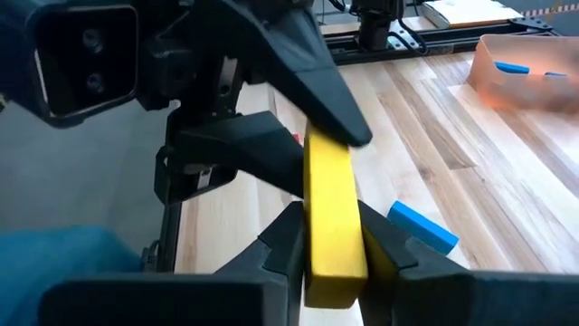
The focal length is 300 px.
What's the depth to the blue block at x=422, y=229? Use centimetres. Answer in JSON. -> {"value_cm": 32.5}
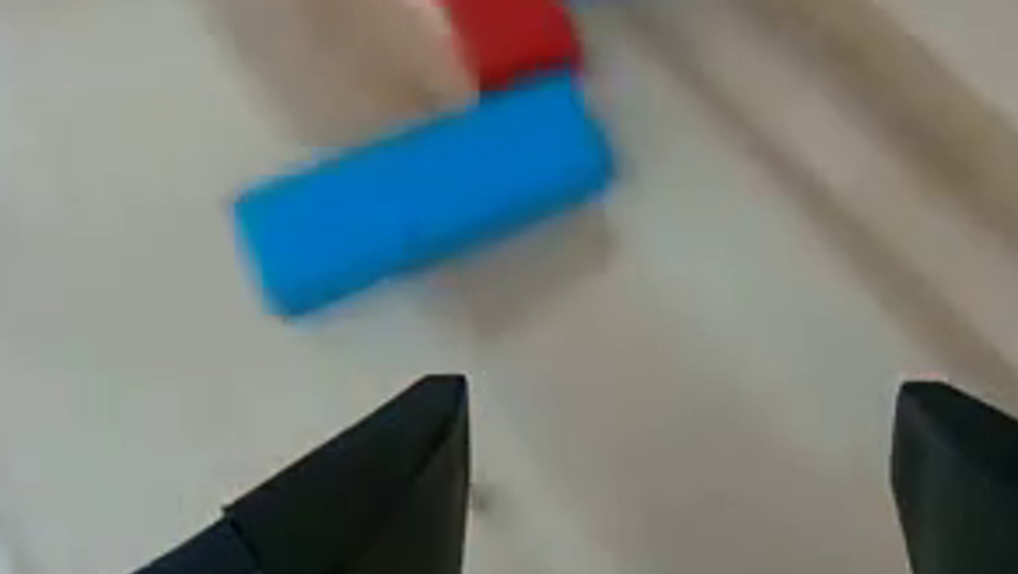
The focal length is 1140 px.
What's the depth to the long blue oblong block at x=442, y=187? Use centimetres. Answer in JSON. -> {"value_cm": 22.9}
